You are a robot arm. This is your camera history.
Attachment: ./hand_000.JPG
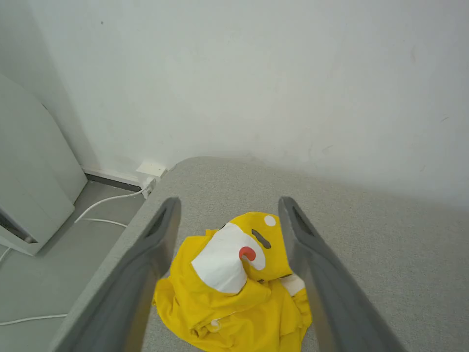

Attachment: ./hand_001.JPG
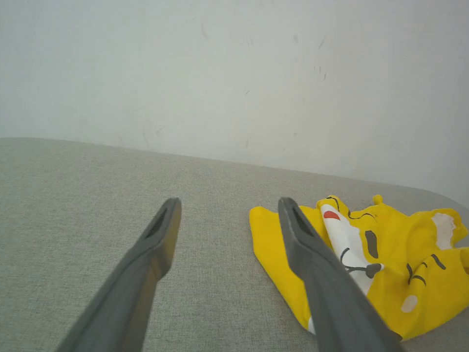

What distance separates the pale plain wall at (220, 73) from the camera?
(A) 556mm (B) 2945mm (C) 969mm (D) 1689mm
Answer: (A)
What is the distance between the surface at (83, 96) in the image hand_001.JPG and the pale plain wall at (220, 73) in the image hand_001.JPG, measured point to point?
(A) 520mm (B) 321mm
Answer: (B)
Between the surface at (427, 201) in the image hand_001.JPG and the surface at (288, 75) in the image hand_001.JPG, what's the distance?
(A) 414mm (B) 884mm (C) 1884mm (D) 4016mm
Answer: (A)
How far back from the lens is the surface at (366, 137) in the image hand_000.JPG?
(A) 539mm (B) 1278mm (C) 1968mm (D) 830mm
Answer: (A)
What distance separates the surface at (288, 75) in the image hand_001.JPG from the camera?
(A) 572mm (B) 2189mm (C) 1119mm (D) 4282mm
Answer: (A)
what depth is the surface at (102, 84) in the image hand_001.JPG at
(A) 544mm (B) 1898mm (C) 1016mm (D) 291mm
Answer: (A)
